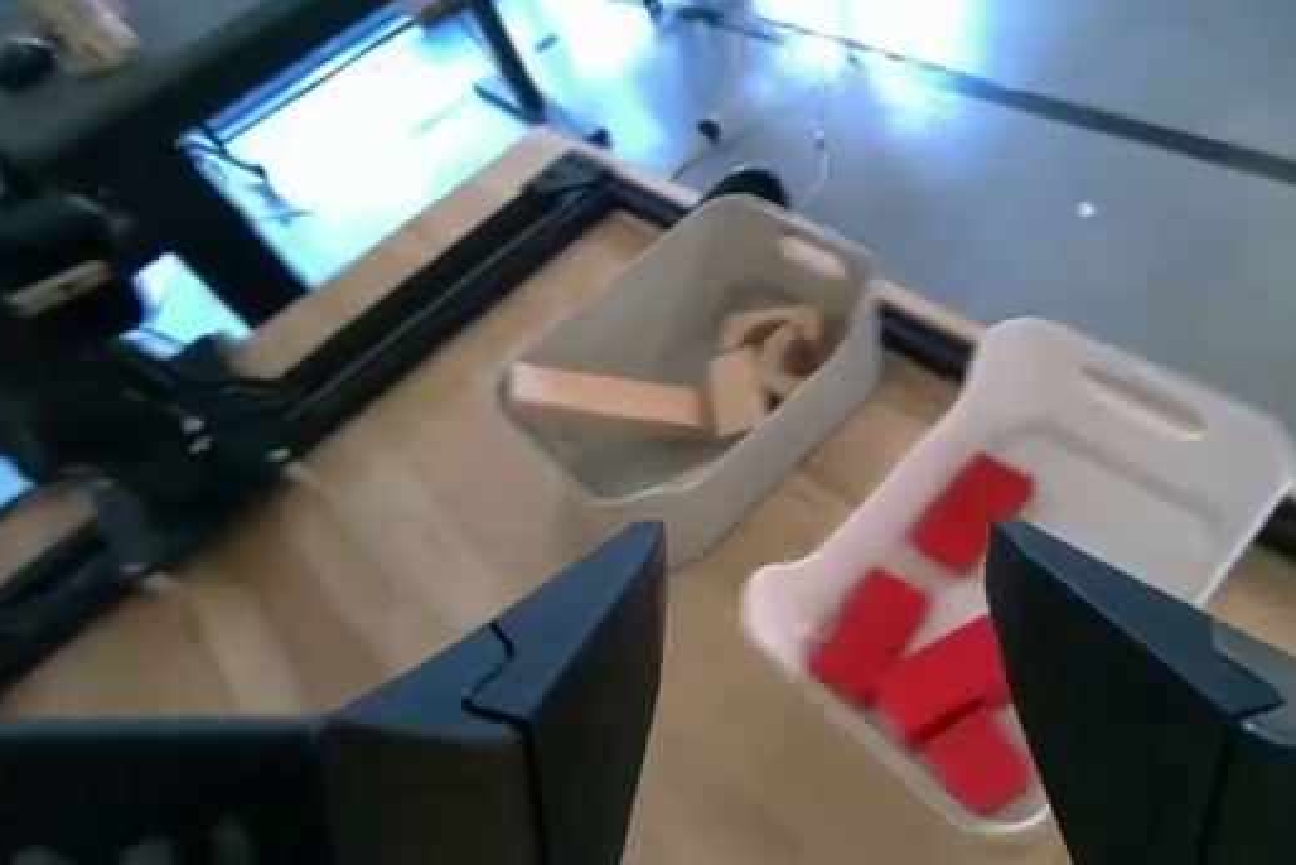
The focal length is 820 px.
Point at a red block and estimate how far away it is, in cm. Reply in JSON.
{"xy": [886, 603], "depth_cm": 38.6}
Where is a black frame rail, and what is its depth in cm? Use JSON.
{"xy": [74, 583], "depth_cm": 53.5}
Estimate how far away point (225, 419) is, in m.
0.566
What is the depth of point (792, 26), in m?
2.780
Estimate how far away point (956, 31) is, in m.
2.520
